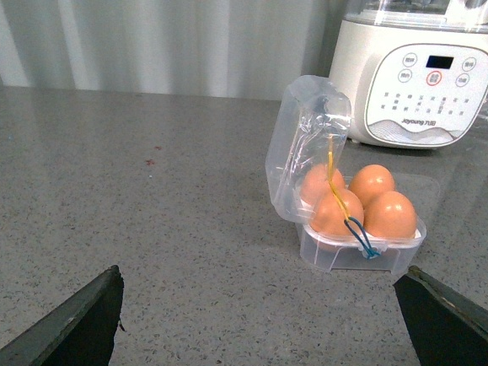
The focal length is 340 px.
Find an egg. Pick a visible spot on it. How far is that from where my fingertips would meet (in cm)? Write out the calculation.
Where the fingertips would meet: at (259, 278), depth ≈ 10.2 cm
Egg: at (390, 214), depth ≈ 26.0 cm
Forward = object depth - fingertip depth = 26.0 - 10.2 = 15.8 cm
Right of the fingertips ≈ 11.6 cm
Down from the fingertips ≈ -1.6 cm
Total distance = √(forward² + right² + down²) = √(15.8² + 11.6² + (-1.6)²) = 19.7 cm
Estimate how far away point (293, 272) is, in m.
0.274
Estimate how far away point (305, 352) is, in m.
0.212
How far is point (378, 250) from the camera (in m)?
0.258
